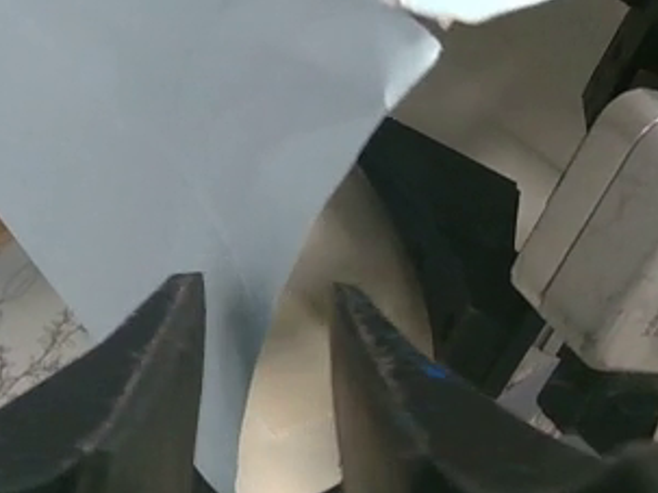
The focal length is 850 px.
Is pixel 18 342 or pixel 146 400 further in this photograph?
pixel 18 342

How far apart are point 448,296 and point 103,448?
158 millimetres

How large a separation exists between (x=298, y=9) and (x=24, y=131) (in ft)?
0.311

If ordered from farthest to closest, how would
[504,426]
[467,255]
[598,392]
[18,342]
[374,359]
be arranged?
1. [18,342]
2. [467,255]
3. [598,392]
4. [374,359]
5. [504,426]

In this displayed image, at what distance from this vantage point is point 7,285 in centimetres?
34.0

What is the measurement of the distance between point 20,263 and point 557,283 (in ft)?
0.842

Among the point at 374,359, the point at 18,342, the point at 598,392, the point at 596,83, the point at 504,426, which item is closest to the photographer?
the point at 504,426

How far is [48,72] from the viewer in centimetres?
17.9

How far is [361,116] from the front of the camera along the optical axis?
125 mm

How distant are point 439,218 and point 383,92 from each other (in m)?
0.123

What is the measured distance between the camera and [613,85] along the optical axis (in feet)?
0.760

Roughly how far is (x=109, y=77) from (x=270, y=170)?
4.7 cm

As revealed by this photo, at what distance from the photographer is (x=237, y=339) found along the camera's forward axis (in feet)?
0.515

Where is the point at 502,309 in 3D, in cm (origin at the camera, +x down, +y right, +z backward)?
(1.5, 4.3, -21.5)

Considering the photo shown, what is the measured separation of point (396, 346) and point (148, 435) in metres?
0.036

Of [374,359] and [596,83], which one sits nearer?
[374,359]

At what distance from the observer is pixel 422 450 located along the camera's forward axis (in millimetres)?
77

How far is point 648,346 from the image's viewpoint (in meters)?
0.140

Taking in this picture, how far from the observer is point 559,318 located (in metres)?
0.148

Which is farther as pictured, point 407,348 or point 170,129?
point 170,129

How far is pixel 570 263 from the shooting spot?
0.146 metres

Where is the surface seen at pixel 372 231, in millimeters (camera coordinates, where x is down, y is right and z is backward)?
(-5, 13, -260)

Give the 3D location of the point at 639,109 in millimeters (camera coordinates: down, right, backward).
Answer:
(-22, 50, -139)
